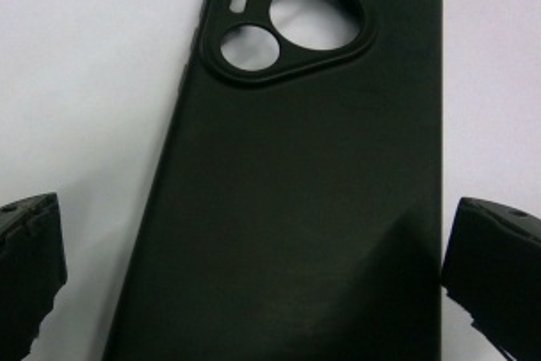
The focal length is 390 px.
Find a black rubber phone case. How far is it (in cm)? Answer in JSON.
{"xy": [278, 313], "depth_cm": 9.2}
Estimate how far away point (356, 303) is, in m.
0.093
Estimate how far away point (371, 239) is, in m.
0.098
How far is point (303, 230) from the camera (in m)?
0.099
